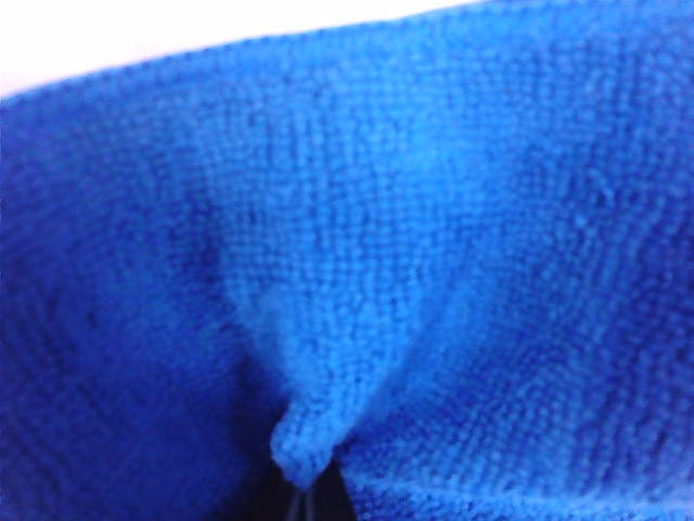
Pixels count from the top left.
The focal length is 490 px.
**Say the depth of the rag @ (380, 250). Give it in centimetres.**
9.1 cm

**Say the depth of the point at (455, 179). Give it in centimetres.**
9.2 cm

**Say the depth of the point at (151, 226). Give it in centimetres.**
9.5 cm

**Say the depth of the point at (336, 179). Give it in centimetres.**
9.1 cm

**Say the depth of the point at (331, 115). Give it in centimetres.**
9.0 cm

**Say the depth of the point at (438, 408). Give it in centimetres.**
9.6 cm

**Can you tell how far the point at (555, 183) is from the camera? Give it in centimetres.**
9.0 cm

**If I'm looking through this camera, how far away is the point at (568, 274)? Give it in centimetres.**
9.0 cm

